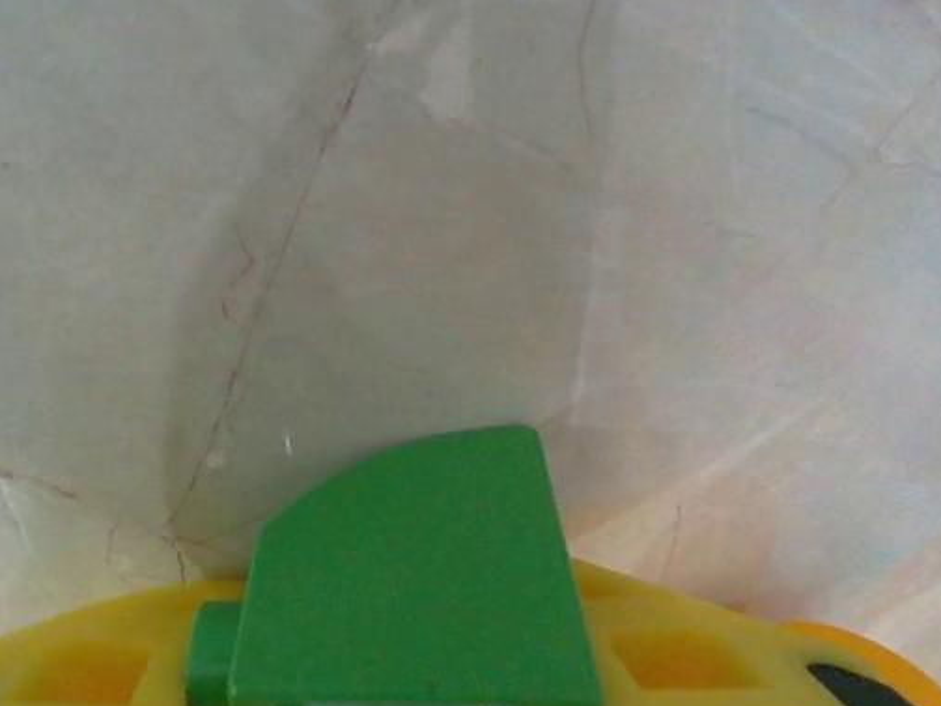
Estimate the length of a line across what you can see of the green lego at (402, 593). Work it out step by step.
Actual size: about 2.8 cm
Edge pixels: (247, 593), (577, 593)
Size in the image = 577 - 247 = 330 px
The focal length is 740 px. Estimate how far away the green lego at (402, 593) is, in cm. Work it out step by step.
Distance = focal length * actual size / size in the image = 740 * 2.8 / 330 = 6.3 cm
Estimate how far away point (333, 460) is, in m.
0.073
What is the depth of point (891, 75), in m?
0.062
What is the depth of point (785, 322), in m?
0.075
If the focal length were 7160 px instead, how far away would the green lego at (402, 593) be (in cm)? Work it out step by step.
Distance = focal length * actual size / size in the image = 7160 * 2.8 / 330 = 60.8 cm
